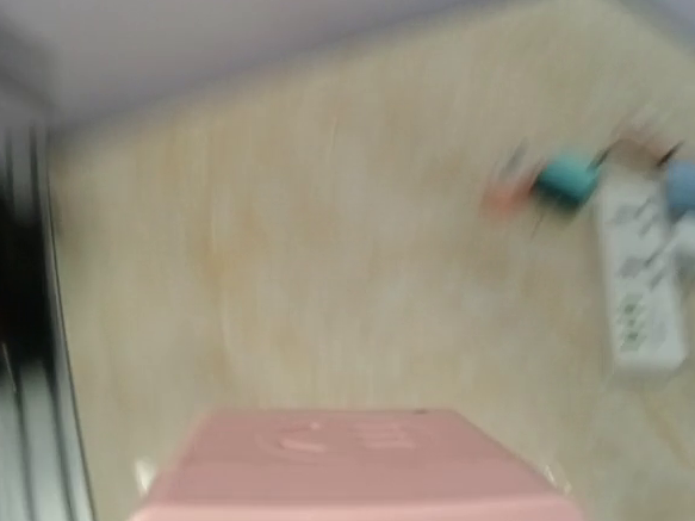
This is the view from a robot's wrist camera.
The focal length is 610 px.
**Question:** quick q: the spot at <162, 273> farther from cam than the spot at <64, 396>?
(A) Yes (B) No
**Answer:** (A) Yes

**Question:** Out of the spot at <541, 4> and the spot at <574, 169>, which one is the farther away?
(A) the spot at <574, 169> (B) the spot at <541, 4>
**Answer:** (B) the spot at <541, 4>

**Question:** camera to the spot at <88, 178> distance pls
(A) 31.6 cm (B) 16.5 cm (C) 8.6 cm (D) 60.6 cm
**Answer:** (D) 60.6 cm

